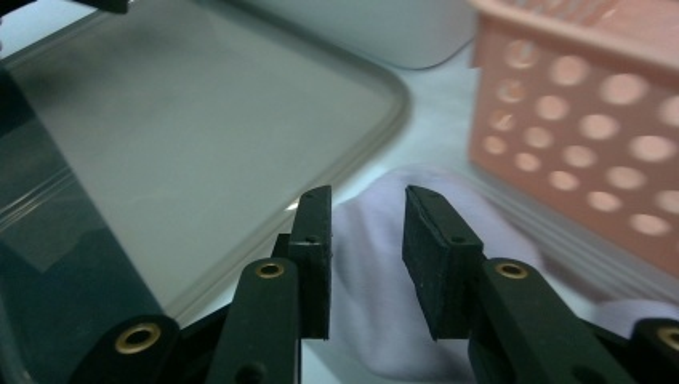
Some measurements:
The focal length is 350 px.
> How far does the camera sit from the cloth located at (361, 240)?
5.3 inches
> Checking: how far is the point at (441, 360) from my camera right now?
3.8 inches
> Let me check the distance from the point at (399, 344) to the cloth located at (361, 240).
1.7 inches
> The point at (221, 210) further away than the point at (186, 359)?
yes
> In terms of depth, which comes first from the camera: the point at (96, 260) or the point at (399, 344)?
the point at (399, 344)
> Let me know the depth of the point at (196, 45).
10.7 inches
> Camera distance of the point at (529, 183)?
5.9 inches
